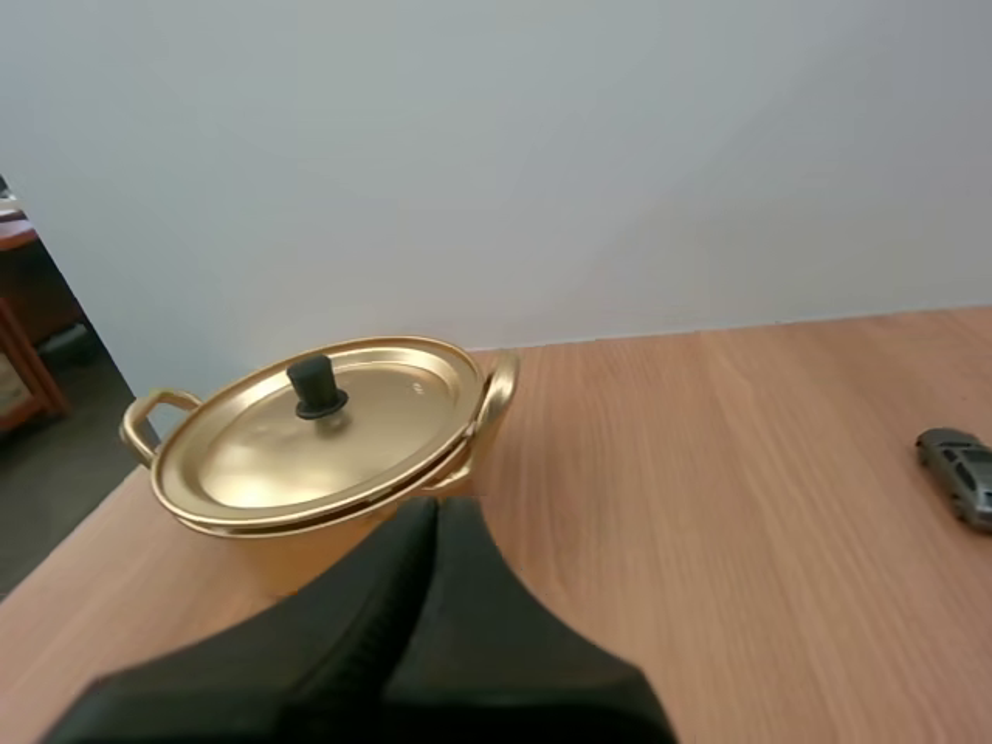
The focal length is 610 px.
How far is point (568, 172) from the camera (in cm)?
43.3
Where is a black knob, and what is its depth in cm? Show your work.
Pixel: (316, 386)
Endpoints: (302, 359), (326, 416)
Span in the image = sqrt((326 - 302)^2 + (416 - 359)^2) = 62 px
True span: about 3.1 cm
Depth = focal length * true span / span in the image = 610 * 3.1 / 62 = 30.5 cm
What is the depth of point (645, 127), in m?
0.412
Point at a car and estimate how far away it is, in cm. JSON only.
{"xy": [961, 471], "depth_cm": 27.5}
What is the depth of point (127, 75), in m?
0.429
